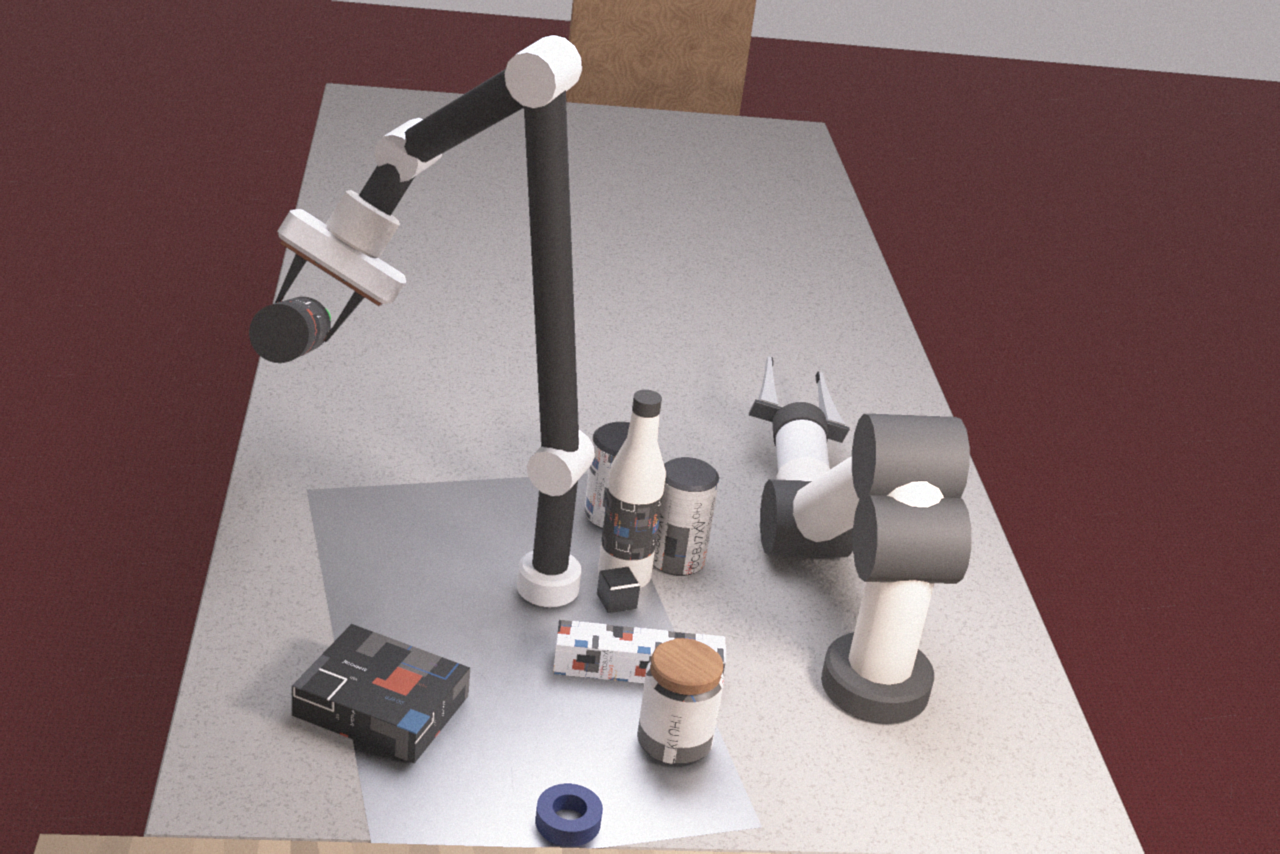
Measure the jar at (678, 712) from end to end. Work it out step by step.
True size ~ 12.1 cm
Edge pixels: (670, 763), (691, 639)
Apparent size = sqrt((691 - 670)**2 + (763 - 639)**2) = 126 px
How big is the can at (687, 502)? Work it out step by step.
True size ~ 13.2 cm
Edge pixels: (679, 575), (693, 458)
Apparent size = sqrt((693 - 679)**2 + (575 - 458)**2) = 118 px
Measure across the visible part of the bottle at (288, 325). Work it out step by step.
True size ~ 5.7 cm
Edge pixels: (277, 303), (303, 354)
Apparent size = sqrt((303 - 277)**2 + (354 - 303)**2) = 57 px
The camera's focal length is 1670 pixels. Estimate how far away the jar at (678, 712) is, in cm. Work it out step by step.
Distance = focal length * true size / apparent size = 1670 * 12.1 / 126 = 160.4 cm
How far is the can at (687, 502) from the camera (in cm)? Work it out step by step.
Distance = focal length * true size / apparent size = 1670 * 13.2 / 118 = 186.8 cm
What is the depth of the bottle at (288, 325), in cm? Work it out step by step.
Distance = focal length * true size / apparent size = 1670 * 5.7 / 57 = 167.0 cm
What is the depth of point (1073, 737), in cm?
171.6
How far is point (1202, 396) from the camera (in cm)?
408.7
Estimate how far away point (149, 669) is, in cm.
283.1
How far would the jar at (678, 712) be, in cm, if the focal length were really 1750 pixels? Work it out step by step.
Distance = focal length * true size / apparent size = 1750 * 12.1 / 126 = 168.1 cm
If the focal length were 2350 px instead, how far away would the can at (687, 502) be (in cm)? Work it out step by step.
Distance = focal length * true size / apparent size = 2350 * 13.2 / 118 = 262.9 cm
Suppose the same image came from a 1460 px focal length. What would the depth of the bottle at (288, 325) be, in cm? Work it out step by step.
Distance = focal length * true size / apparent size = 1460 * 5.7 / 57 = 146.0 cm
